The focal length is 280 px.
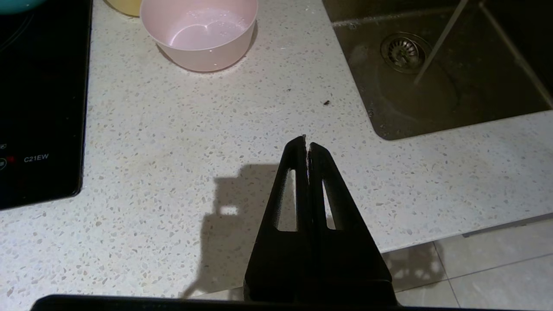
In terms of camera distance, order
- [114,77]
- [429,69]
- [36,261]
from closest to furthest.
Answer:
[36,261], [114,77], [429,69]

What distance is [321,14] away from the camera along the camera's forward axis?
35.5cm

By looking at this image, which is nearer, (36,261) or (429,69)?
(36,261)

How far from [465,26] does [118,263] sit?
80.0cm

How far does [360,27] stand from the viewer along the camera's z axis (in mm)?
642

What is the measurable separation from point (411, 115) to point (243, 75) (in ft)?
1.227

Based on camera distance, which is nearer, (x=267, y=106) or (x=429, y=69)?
(x=267, y=106)

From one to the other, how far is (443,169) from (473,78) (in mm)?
430

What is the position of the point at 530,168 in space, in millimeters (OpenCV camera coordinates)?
(250, 11, 273)

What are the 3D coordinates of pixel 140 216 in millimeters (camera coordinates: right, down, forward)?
(-124, 54, 255)

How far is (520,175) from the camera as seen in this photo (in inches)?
10.65

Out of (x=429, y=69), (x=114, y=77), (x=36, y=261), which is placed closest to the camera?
(x=36, y=261)

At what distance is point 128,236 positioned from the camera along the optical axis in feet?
0.814

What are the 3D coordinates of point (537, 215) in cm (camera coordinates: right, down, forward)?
(24.1, 5.3, 25.7)

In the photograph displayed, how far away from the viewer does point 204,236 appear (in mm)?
247

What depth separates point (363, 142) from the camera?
0.284 metres

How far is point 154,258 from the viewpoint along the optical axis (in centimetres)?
24.0

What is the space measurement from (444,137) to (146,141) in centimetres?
30.4

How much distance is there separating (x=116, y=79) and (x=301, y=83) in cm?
20.6

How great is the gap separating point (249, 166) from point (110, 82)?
0.187m

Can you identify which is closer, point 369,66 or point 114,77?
point 114,77

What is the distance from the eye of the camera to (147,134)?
0.287m

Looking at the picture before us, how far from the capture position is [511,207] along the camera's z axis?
10.15 inches
